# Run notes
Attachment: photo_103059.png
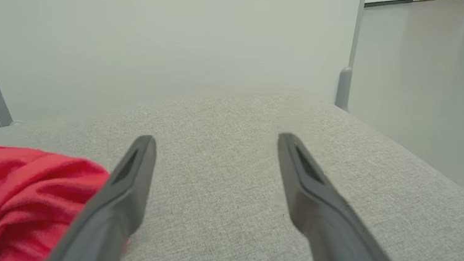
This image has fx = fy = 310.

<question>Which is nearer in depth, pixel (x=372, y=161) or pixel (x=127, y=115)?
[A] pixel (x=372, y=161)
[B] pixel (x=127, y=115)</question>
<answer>A</answer>
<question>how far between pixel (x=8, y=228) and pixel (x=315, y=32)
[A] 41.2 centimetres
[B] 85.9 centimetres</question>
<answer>B</answer>
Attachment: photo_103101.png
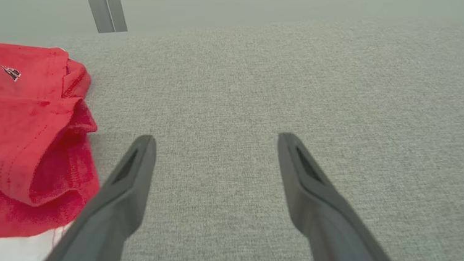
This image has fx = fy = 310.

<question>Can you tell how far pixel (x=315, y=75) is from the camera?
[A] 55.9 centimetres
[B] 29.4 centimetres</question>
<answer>B</answer>
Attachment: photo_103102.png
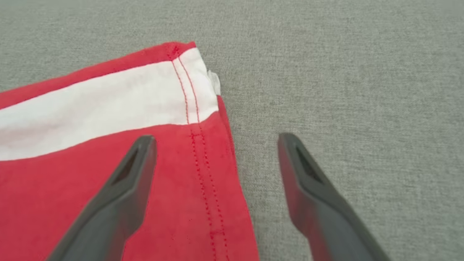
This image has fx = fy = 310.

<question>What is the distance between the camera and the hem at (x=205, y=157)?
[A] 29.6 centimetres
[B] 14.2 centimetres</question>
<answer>B</answer>
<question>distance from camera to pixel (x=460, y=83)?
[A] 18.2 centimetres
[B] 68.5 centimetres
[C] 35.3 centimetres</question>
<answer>A</answer>
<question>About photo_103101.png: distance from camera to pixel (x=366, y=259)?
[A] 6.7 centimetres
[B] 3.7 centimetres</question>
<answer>A</answer>
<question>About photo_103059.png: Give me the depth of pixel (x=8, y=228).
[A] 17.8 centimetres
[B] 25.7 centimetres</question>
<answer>A</answer>
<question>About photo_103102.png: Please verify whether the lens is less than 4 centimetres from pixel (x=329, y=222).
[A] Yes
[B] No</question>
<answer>B</answer>
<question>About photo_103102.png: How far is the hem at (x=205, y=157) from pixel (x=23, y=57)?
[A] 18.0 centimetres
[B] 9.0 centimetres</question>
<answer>A</answer>
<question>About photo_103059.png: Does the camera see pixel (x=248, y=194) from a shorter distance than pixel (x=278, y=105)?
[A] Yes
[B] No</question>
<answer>A</answer>
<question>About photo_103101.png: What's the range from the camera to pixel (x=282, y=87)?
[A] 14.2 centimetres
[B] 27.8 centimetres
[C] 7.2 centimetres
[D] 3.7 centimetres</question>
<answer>B</answer>
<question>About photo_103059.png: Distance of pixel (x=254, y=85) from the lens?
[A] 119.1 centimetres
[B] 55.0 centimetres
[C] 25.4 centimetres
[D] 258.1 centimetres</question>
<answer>B</answer>
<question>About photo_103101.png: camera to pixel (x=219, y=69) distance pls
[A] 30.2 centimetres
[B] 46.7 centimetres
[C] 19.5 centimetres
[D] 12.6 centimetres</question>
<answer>A</answer>
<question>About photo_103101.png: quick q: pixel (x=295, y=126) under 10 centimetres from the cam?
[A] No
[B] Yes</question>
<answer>A</answer>
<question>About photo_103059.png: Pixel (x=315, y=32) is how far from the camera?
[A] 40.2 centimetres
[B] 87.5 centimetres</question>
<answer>B</answer>
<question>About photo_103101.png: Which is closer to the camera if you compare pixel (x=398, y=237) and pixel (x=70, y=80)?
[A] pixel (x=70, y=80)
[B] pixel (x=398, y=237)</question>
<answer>B</answer>
